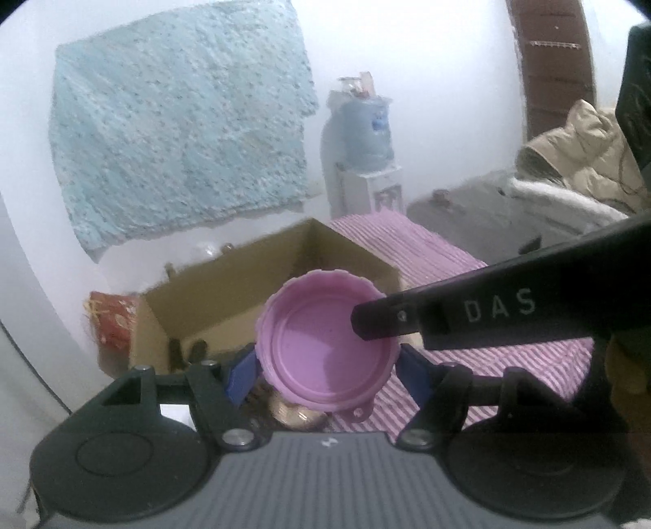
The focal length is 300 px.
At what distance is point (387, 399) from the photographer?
311 millimetres

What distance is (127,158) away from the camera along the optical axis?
1133mm

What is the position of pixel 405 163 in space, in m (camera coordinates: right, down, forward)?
(0.494, -0.736, 1.774)

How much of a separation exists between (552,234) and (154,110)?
1.61m

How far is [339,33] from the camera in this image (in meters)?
1.25

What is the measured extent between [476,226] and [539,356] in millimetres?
1477

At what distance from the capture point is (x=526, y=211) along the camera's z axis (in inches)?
25.74

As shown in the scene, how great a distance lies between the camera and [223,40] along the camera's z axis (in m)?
1.06

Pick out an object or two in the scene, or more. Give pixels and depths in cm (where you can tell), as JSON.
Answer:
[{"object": "water dispenser", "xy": [366, 162]}, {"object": "red packet", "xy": [114, 321], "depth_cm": 88.4}, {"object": "light blue rug", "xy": [178, 121], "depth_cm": 116.8}, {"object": "box", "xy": [228, 293], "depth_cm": 47.7}, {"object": "beige jacket", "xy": [586, 154]}, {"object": "pink plastic lid", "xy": [329, 342], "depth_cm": 14.5}]

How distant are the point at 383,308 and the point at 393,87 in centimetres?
185.5

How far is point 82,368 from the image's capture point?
0.88 meters

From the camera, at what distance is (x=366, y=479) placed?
48 mm

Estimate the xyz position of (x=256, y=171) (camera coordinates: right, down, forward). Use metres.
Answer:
(-0.358, -0.549, 1.440)

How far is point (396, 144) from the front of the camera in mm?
1693

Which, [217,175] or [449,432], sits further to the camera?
[217,175]

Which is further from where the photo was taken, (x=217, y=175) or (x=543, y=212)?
(x=217, y=175)

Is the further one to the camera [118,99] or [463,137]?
[463,137]

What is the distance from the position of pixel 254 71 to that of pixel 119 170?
810 mm
